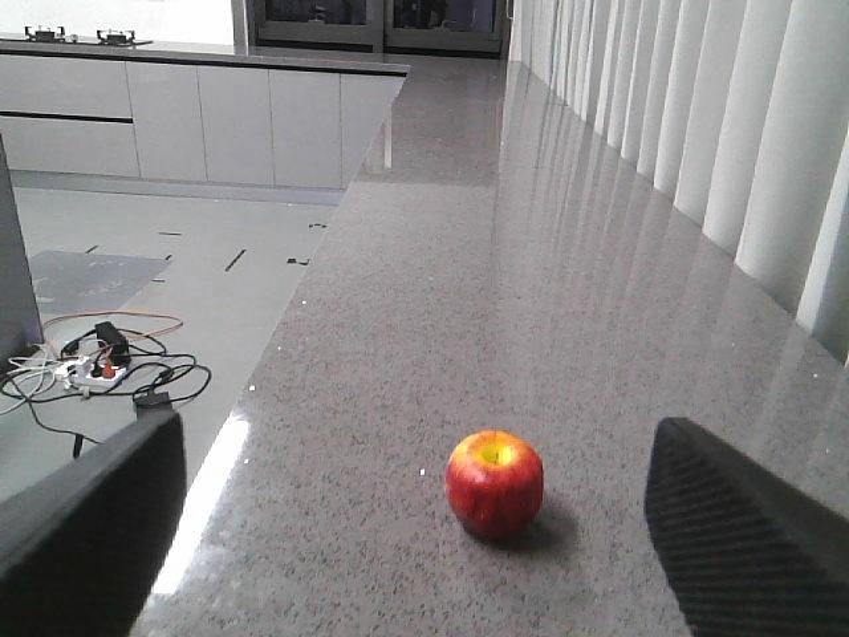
How wide is the apple where the fingers would close on it?
[A] 7 cm
[B] 5 cm
[A]
Tell me how far into the scene the apple sits, measured from the camera.
[A] 45 cm
[B] 14 cm
[C] 8 cm
[D] 26 cm
[A]
